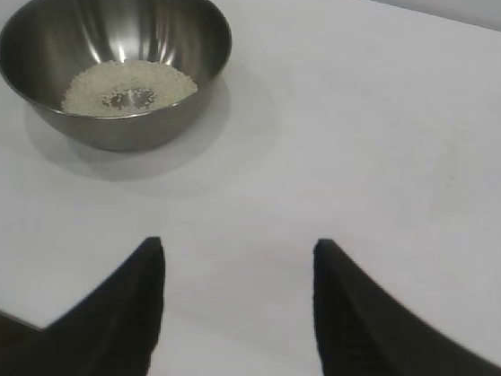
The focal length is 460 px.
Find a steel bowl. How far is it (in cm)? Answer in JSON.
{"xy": [83, 23], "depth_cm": 51.5}
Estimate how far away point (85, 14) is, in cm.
51.4
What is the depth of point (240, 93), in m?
0.538
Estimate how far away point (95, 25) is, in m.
0.523
